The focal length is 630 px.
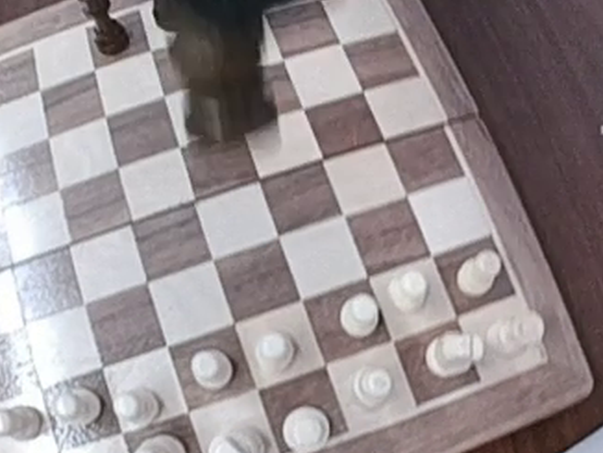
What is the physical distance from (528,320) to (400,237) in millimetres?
67

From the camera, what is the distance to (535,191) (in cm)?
31.3

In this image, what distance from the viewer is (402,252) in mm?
275

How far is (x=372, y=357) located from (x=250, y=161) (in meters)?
0.104

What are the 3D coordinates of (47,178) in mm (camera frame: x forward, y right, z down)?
(285, -122, -24)

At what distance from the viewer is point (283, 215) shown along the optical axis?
280 millimetres

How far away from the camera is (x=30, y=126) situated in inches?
11.58

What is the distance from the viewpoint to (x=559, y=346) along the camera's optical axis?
263 mm

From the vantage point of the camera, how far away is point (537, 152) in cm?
32.0

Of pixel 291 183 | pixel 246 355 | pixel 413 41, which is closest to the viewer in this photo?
pixel 246 355

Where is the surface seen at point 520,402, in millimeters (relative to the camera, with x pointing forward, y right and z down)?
(255, 96, 76)

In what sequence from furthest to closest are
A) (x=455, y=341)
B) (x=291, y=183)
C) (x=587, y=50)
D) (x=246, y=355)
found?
(x=587, y=50) > (x=291, y=183) > (x=246, y=355) > (x=455, y=341)

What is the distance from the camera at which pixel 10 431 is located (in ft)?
0.747

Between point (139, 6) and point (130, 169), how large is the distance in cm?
9.7

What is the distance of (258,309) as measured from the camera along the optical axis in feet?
0.875

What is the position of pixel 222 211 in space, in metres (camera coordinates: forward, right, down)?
(0.280, -0.035, -0.007)

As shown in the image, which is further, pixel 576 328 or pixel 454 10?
pixel 454 10

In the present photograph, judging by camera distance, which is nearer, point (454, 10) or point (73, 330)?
point (73, 330)

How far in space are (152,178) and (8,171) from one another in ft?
0.248

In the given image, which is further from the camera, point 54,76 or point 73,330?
point 54,76

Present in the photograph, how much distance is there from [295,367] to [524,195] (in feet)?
0.492

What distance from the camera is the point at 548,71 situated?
0.337 metres

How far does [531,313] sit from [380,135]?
108 millimetres
